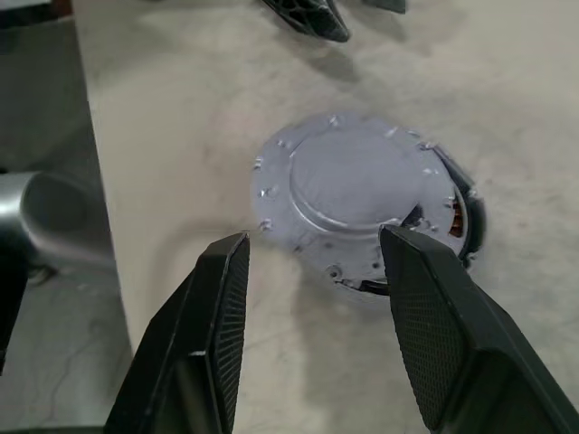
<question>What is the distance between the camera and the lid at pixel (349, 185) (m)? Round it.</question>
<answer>0.15 metres</answer>
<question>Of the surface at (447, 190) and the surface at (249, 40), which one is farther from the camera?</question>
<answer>The surface at (249, 40)</answer>
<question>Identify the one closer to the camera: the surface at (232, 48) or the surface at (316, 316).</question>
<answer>The surface at (316, 316)</answer>
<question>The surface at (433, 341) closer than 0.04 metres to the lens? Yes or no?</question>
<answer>No</answer>
